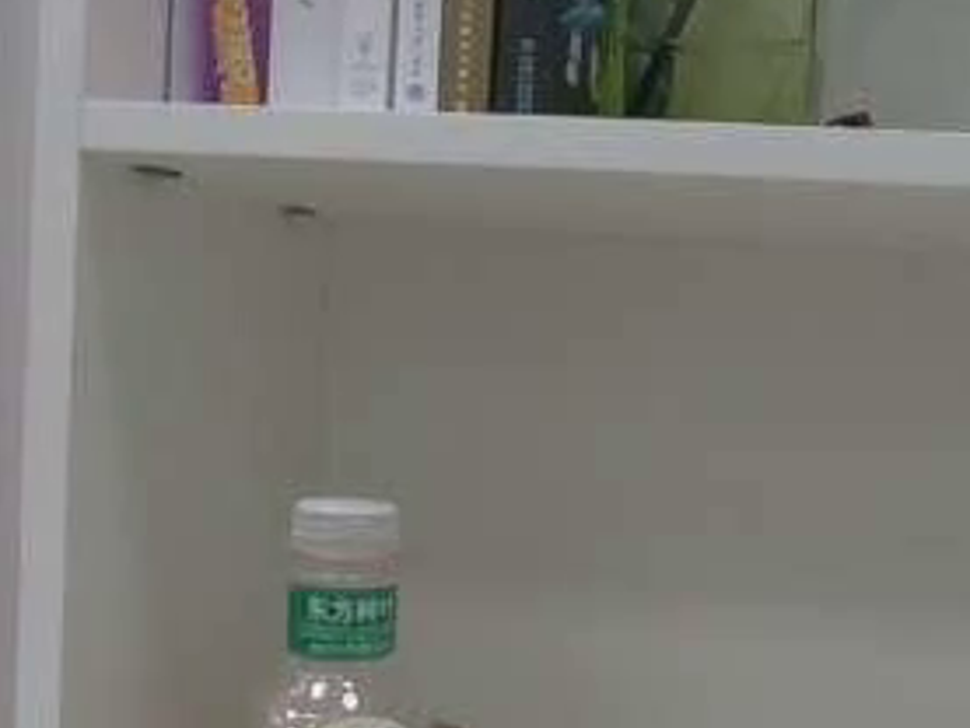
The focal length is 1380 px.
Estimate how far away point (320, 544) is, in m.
0.509
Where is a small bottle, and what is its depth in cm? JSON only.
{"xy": [716, 22], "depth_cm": 57.0}
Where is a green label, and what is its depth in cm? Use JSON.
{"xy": [337, 624], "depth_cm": 50.8}
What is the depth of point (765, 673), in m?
0.710
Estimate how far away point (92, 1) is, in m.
0.498
